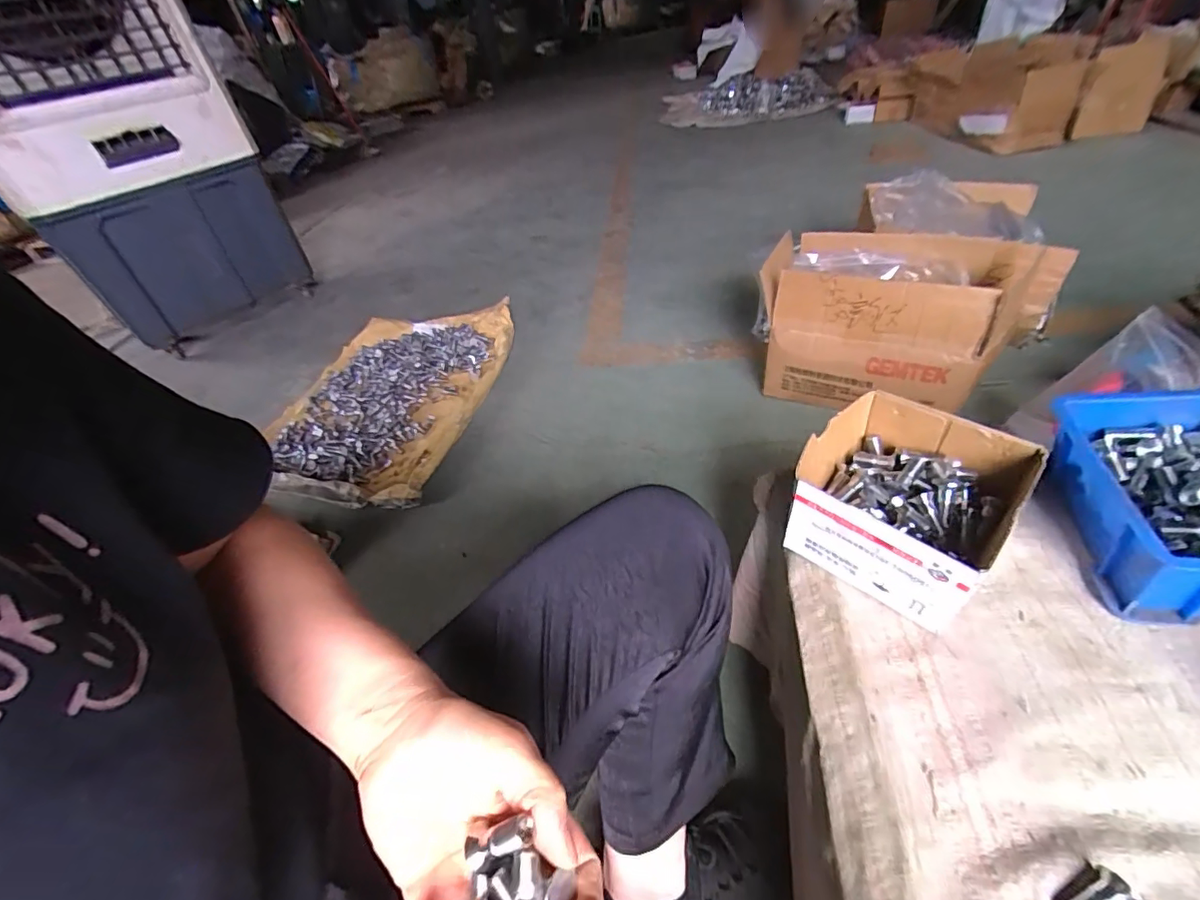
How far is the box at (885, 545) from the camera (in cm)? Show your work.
Opposite edges: (806, 442), (1002, 547)
Actual span: about 18.3 cm
Apparent span = sqrt((1002 - 806)^2 + (547 - 442)^2) = 222 px
Focal length: about 510 px
Depth = focal length * actual span / apparent span = 510 * 18.3 / 222 = 42.0 cm
